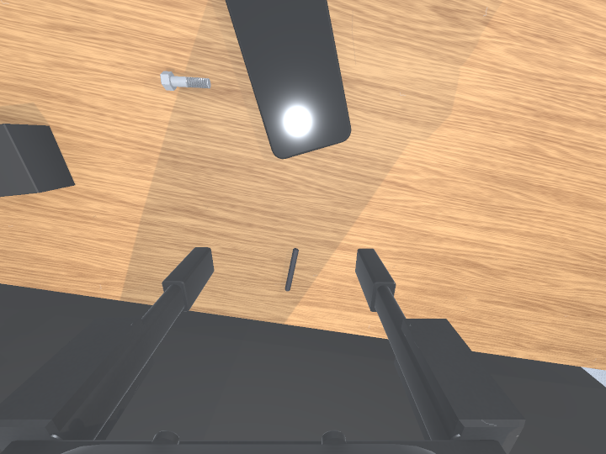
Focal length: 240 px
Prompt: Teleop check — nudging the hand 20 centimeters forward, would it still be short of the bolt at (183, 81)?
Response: no

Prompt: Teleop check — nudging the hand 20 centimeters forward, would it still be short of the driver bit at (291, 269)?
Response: no

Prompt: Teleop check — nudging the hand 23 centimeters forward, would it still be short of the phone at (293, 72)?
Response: no

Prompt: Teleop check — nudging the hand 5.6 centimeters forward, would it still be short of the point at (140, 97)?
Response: yes

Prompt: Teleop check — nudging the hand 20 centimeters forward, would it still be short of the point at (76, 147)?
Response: no

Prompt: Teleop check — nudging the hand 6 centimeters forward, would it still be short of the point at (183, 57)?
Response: yes

